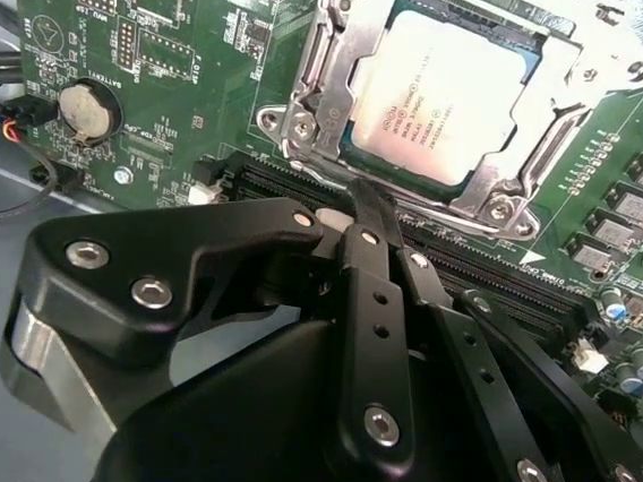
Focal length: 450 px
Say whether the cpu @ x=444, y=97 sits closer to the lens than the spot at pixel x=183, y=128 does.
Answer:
Yes
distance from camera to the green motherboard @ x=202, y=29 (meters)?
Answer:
Approximately 0.143 meters
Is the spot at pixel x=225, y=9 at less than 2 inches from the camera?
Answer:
No
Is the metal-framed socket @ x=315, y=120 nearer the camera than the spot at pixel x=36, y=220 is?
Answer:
Yes
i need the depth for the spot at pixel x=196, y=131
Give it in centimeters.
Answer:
Approximately 16.5 centimeters
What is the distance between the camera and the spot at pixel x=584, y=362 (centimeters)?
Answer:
Approximately 15.4 centimeters
